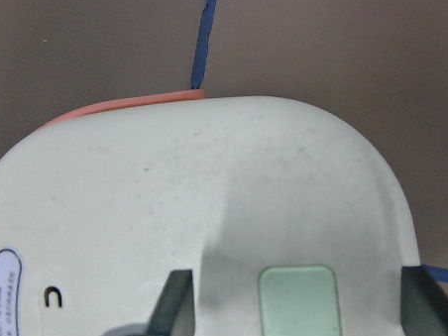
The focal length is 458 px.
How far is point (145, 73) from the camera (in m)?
0.372
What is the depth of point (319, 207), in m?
0.171
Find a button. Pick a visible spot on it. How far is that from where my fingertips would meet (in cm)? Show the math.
Where the fingertips would meet: at (296, 289), depth ≈ 16.0 cm
Button: at (299, 309), depth ≈ 16.8 cm
Forward = object depth - fingertip depth = 16.8 - 16.0 = 0.8 cm
Right of the fingertips ≈ 0.2 cm
Down from the fingertips ≈ 1.1 cm
Straight-line distance = √(forward² + right² + down²) = √(0.8² + 0.2² + 1.1²) = 1.4 cm
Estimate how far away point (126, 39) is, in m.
0.374
